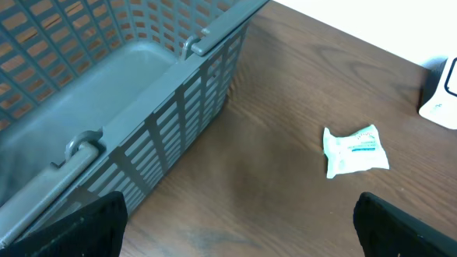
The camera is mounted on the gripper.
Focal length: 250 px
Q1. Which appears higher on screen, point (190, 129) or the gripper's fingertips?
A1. In the shot, point (190, 129) appears higher than the gripper's fingertips.

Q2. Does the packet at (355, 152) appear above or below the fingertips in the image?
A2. The packet at (355, 152) appears above the fingertips in the image.

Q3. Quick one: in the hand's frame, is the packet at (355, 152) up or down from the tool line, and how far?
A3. Go 17.2 cm down.

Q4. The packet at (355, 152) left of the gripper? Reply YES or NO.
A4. NO.

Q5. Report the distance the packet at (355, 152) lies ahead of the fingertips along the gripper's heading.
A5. Looks like 29.2 cm.

